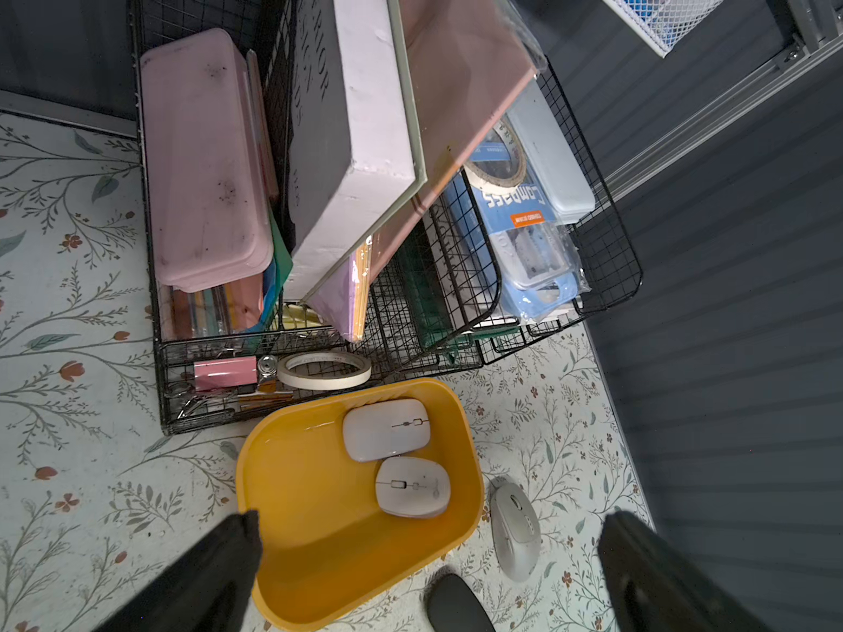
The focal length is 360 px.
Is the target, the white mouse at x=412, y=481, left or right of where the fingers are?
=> left
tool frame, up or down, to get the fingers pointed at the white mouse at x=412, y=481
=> down
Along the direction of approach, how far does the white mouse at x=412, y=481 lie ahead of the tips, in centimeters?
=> 22.0
